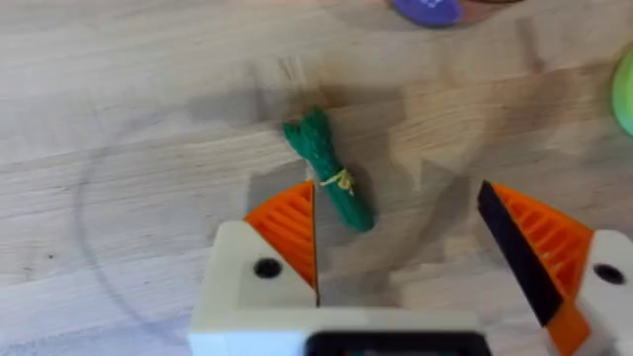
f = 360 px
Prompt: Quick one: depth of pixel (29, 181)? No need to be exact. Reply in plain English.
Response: The depth is 273 millimetres.

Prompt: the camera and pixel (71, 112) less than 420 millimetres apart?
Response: yep

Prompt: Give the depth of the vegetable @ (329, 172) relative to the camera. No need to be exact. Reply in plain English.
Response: That's 270 millimetres.

